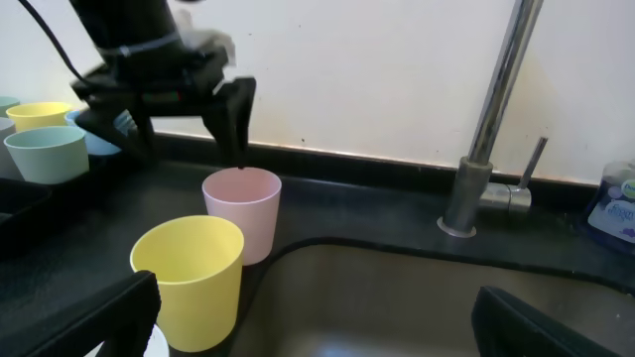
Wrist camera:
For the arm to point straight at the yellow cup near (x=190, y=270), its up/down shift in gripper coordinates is 4.9 inches down.
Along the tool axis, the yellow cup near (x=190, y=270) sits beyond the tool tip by 5.2 inches.
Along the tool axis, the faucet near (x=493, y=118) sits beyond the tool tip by 10.6 inches.
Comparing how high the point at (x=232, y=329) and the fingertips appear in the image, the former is lower.
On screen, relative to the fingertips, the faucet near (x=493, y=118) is higher.
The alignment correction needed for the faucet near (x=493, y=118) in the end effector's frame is 7.3 inches to the right and 1.2 inches down.
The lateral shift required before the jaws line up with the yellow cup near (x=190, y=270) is 4.3 inches to the left.
